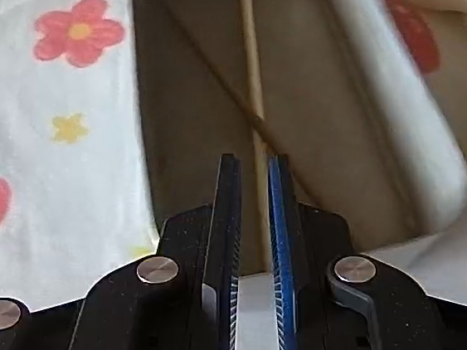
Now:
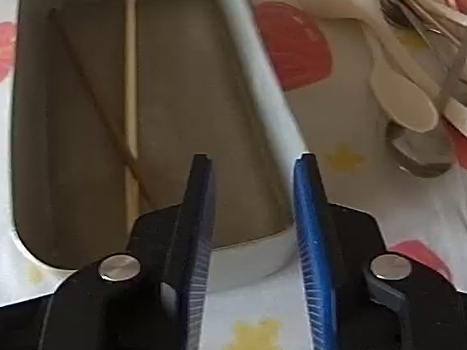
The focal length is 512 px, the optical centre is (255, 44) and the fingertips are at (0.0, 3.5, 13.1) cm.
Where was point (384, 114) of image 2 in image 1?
out of view
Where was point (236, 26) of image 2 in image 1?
[354, 12]
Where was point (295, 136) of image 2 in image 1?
[439, 128]
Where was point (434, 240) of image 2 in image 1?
out of view
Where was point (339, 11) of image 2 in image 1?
[444, 2]
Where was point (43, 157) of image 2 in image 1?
[154, 146]
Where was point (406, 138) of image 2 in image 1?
out of view
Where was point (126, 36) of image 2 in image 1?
[243, 17]
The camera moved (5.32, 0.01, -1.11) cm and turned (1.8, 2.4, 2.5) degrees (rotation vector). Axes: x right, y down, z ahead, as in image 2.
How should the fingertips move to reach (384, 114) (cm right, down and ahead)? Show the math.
Same point in image 1: out of view, so can't triangulate
Depth by eye: about 28.9 cm
Right of the camera: about 7.5 cm
Down from the camera: about 4.1 cm
From the fingertips = (right, down, depth) - fingertips = (7.5, 4.1, 28.9) - (0.0, 3.5, 13.1) = (7.5, 0.6, 15.8) cm
If I closed now, would that point be between the fingertips? no
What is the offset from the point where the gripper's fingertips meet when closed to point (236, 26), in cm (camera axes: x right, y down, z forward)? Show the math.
Same point in image 1: (354, 12)
Lens distortion: small
Without the rotation = (354, 12) rotated by (-1.8, -2.4, -2.5) degrees = (331, 25)
Disparity in x = 331 - 236 = 95 px
Pixels from centre = 331 - 255 = 76 px
Depth = (focal length * move right - pixels from centre * move ahead) / disparity = (512 * 5.32 - 76 * (-1.11)) / 95 = (2723.84 - (-84.36)) / 95 = 2808.2 / 95 = 29.6 cm
Right of the camera = (x - centre x) * depth / focal length = (236 - 255) * 29.6 / 512 = -1.1 cm
Down from the camera = (y - centre y) * depth / focal length = (26 - 44) * 29.6 / 512 = -1.0 cm
From the fingertips = (right, down, depth) - fingertips = (-1.1, -1.0, 29.6) - (0.0, 3.5, 13.1) = (-1.1, -4.5, 16.5) cm
If I closed now, would that point be between the fingertips? no
